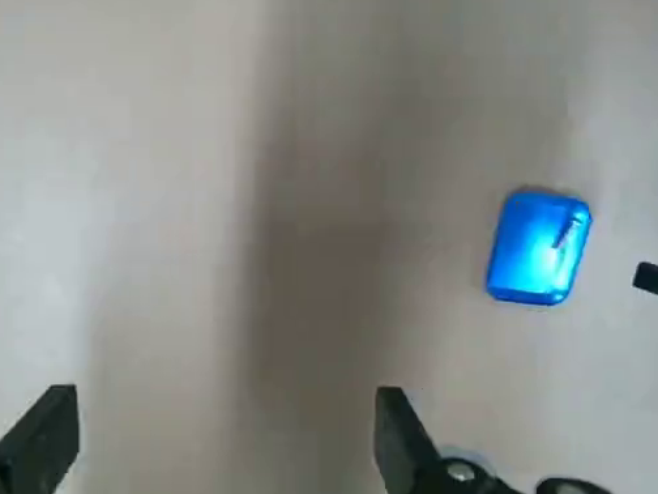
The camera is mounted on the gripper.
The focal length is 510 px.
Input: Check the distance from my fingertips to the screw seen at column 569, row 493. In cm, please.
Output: 9.2 cm
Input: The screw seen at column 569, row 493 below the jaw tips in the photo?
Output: yes
